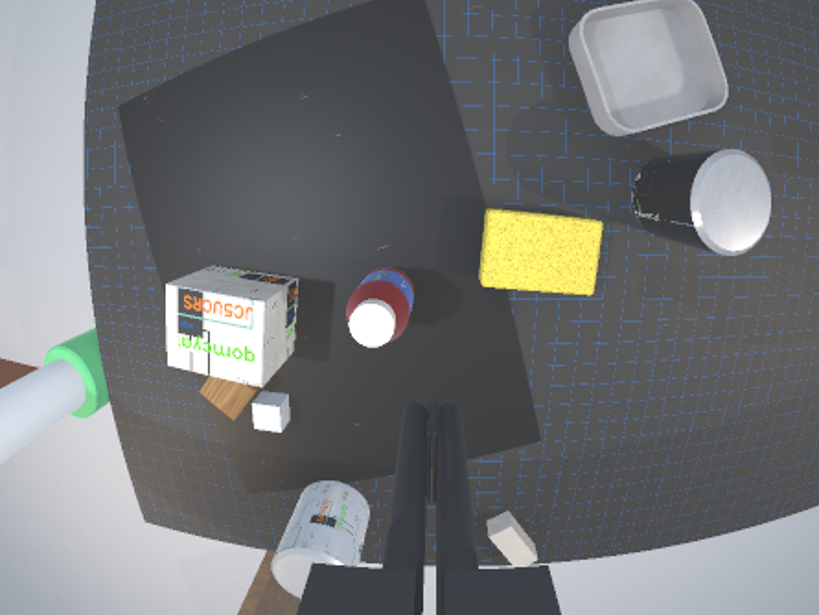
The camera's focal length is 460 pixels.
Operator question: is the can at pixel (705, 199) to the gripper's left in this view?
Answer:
no
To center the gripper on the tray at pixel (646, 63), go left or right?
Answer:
right
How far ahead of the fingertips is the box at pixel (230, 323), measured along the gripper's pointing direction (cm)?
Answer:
18.0
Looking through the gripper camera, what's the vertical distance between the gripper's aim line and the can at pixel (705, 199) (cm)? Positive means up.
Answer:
6.8
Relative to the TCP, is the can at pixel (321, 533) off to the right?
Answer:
no
